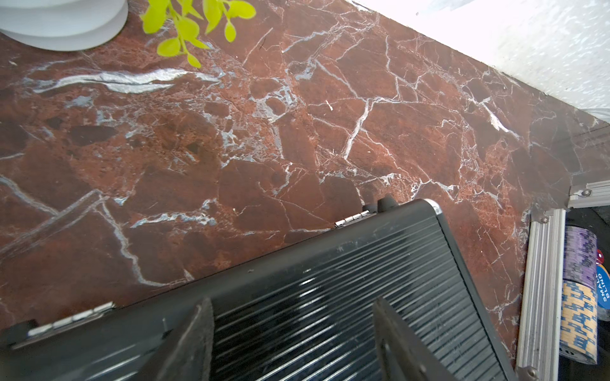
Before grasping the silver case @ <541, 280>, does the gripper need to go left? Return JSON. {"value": false}
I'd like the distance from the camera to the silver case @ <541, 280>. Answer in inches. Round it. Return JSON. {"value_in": 10}
